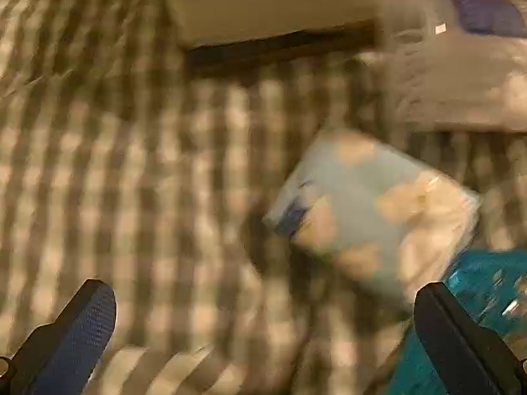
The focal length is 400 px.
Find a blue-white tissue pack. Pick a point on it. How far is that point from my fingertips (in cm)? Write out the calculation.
Where the fingertips would meet: pixel (264, 277), depth: about 13.1 cm
Blue-white tissue pack: pixel (393, 222), depth: about 13.2 cm
Ahead = object depth - fingertip depth = 13.2 - 13.1 = 0.1 cm
Right of the fingertips: about 4.4 cm
Down from the fingertips: about -1.8 cm
Distance = sqrt(ahead^2 + right^2 + down^2) = sqrt(0.1^2 + 4.4^2 + (-1.8)^2) = 4.8 cm
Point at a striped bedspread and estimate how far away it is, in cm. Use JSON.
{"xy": [17, 136], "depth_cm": 17.3}
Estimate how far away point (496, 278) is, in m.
0.127
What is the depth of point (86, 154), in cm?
17.3
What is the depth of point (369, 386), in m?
0.130
